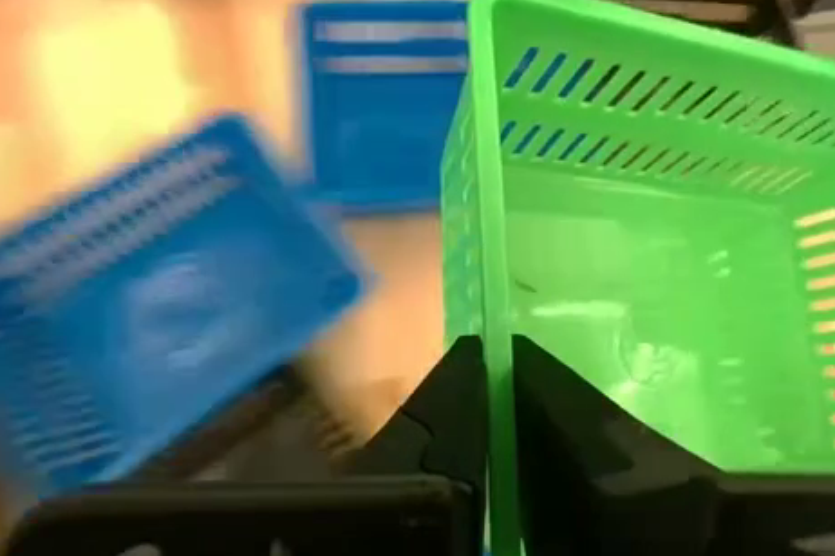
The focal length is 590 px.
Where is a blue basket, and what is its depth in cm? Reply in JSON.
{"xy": [132, 309], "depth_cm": 29.7}
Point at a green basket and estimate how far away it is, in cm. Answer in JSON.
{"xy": [723, 195], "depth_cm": 20.1}
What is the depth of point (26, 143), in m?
0.318
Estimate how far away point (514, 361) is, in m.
0.093
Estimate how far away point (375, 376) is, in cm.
30.3
